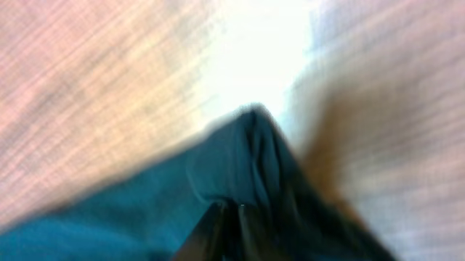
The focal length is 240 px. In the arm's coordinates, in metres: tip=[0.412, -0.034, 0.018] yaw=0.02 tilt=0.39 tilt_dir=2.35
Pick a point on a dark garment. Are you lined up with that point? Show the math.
Dark garment: pixel (131, 224)
Spot straight below the gripper: (241, 196)
Gap right in the image ≈ -0.068 m
Gap up in the image ≈ -0.029 m
Image right, in the arm's axes = (cos(yaw), sin(yaw)) = (cos(0.02), sin(0.02)) = (1.000, 0.020)
Image up, in the arm's axes = (-sin(yaw), cos(yaw)) = (-0.020, 1.000)
Move = gap right × image right + gap up × image up = -0.068 × (1.000, 0.020) + (-0.029) × (-0.020, 1.000) = (-0.067, -0.030) m
New position = tip + move = (0.412, -0.034) + (-0.067, -0.030) = (0.345, -0.064) m
Distance to move = √((-0.067)² + (-0.030)²) = 0.073 m
Lined up (within 0.02 m)? 0.073 ≥ 0.02, so no
